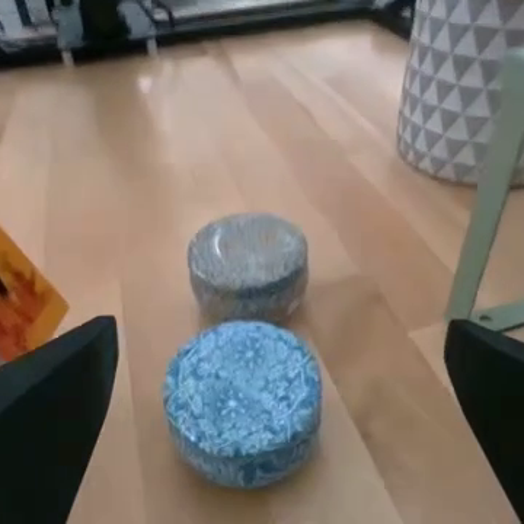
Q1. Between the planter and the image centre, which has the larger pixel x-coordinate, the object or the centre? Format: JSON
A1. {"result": "the object"}

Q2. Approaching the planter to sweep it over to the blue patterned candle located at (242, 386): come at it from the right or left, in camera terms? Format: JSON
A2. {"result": "right"}

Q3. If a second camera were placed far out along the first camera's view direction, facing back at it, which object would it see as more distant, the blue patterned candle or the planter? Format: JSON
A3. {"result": "the blue patterned candle"}

